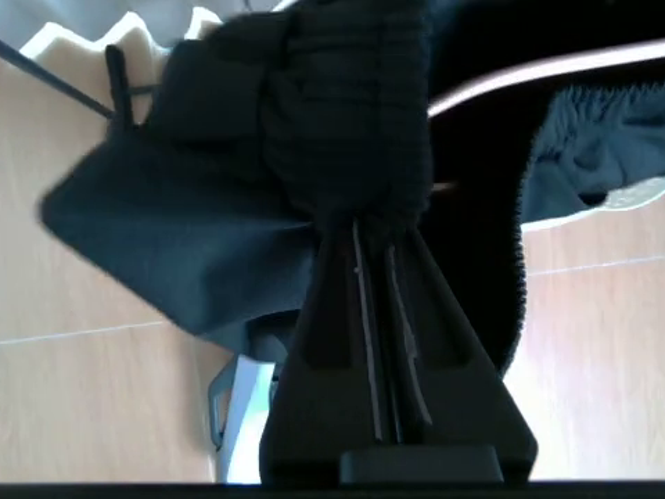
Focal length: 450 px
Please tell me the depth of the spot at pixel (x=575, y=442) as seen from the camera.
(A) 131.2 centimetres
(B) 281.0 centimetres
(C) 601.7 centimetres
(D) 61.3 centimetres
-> A
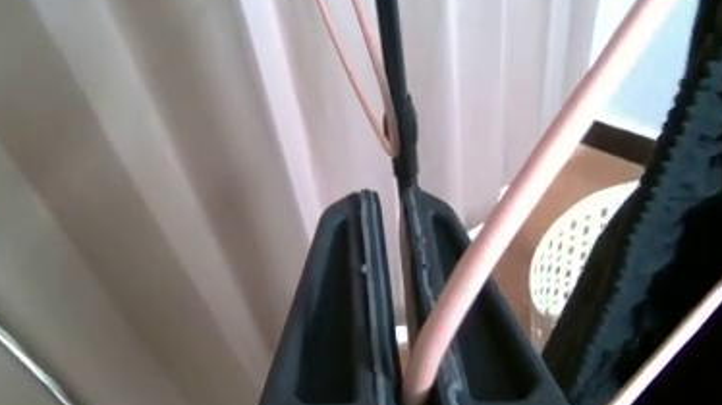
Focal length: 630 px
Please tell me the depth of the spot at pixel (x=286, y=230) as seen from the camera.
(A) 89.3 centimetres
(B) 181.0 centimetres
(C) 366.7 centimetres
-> A
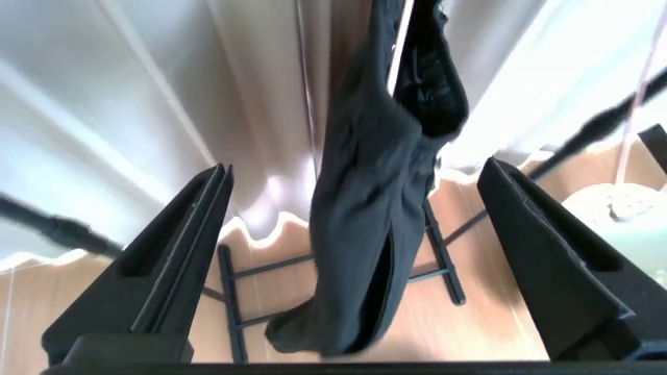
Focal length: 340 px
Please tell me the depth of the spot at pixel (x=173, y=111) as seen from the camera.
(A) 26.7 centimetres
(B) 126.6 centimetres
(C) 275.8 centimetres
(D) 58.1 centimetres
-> D
